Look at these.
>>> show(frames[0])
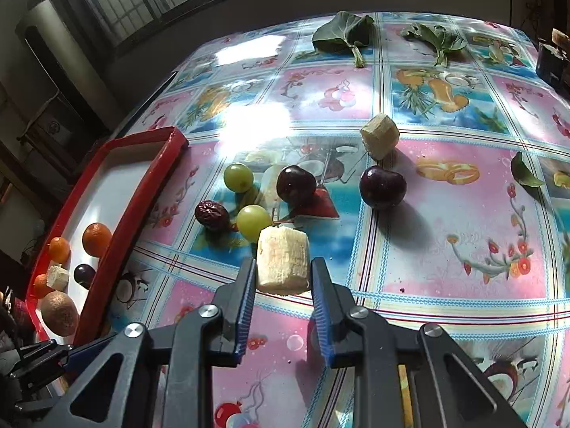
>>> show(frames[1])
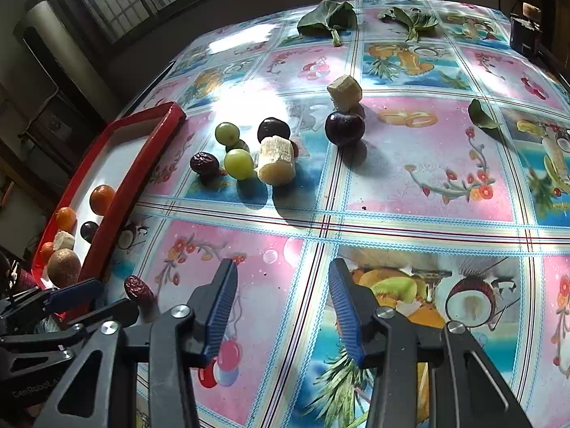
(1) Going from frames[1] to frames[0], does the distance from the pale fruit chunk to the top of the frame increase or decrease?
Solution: increase
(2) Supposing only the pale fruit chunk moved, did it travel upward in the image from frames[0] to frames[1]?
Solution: yes
